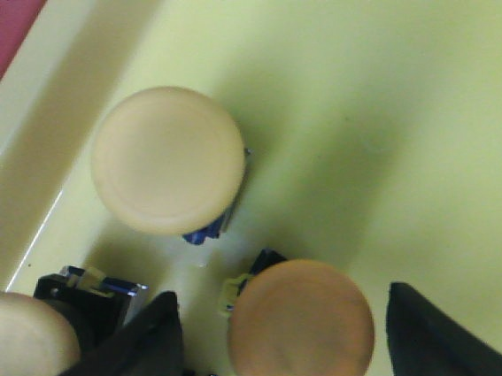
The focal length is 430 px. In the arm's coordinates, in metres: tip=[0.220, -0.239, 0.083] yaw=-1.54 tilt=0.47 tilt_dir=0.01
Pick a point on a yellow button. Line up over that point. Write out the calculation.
Yellow button: at (168, 152)
Going straight down, the gripper lands at: (291, 321)
Gap right in the picture ≈ -0.031 m
Gap up in the picture ≈ 0.045 m
Picture right, in the arm's axes = (cos(yaw), sin(yaw)) = (cos(-1.54), sin(-1.54)) = (0.031, -1.000)
Picture up, in the arm's axes = (-sin(yaw), cos(yaw)) = (1.000, 0.031)
Move = gap right · picture right + gap up · picture up = -0.031 · (0.031, -1.000) + 0.045 · (1.000, 0.031) = (0.044, 0.032) m
Target = tip + move = (0.220, -0.239) + (0.044, 0.032) = (0.264, -0.207) m
Distance to move = √(0.044² + 0.032²) = 0.054 m
Lined up to begin with (within 0.02 m)? 0.054 ≥ 0.02, so no
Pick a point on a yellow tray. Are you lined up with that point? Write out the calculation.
Yellow tray: at (402, 123)
Going straight down, the gripper lands at: (291, 321)
Gap right in the picture ≈ 0.051 m
Gap up in the picture ≈ 0.073 m
Picture right, in the arm's axes = (cos(yaw), sin(yaw)) = (cos(-1.54), sin(-1.54)) = (0.031, -1.000)
Picture up, in the arm's axes = (-sin(yaw), cos(yaw)) = (1.000, 0.031)
Move = gap right · picture right + gap up · picture up = 0.051 · (0.031, -1.000) + 0.073 · (1.000, 0.031) = (0.075, -0.049) m
Target = tip + move = (0.220, -0.239) + (0.075, -0.049) = (0.295, -0.288) m
Distance to move = √(0.075² + (-0.049)²) = 0.090 m
Lined up (within 0.02 m)? 0.090 ≥ 0.02, so no
